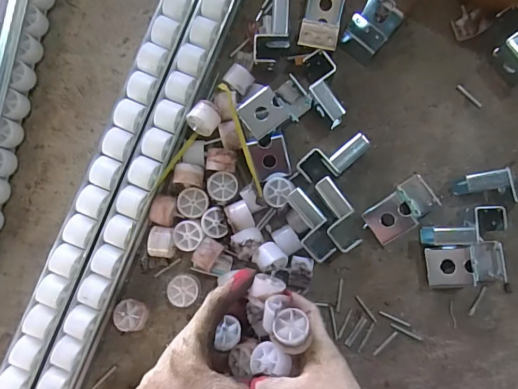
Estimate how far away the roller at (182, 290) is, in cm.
46.1
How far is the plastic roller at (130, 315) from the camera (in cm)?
45.9
